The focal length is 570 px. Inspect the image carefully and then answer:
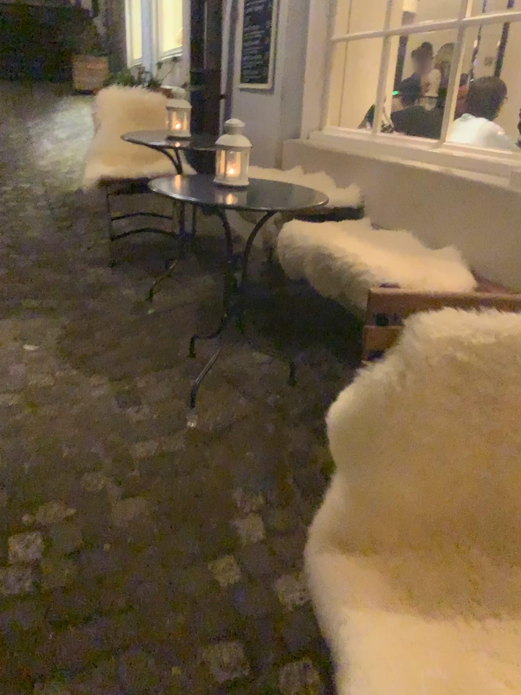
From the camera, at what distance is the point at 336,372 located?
232 cm

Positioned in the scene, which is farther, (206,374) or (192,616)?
(206,374)

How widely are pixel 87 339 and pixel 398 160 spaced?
1.52 meters

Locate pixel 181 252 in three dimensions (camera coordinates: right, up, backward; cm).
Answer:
(-47, 53, -345)

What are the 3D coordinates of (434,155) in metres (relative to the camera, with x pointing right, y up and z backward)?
(0.69, 0.74, -2.28)

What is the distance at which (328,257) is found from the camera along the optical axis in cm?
211

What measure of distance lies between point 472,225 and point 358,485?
130 cm

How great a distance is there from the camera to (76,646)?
1.28 meters

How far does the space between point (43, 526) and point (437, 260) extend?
1456 millimetres

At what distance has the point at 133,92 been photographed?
3.38 m

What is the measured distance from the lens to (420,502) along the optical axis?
3.14 ft

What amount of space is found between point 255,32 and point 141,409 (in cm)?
248

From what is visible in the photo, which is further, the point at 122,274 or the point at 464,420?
the point at 122,274

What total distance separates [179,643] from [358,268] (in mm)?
1240

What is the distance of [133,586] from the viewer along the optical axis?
1.42m

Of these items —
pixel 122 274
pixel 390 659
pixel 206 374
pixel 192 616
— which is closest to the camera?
pixel 390 659

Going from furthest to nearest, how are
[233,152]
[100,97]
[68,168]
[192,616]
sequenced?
[68,168] → [100,97] → [233,152] → [192,616]

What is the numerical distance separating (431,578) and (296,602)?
21.9 inches

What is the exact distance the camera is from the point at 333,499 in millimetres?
990

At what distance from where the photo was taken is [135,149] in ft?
10.9

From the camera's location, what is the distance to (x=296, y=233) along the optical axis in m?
2.33

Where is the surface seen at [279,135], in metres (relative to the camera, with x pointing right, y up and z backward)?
(0.12, 1.19, -3.34)

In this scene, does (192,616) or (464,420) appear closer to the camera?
(464,420)
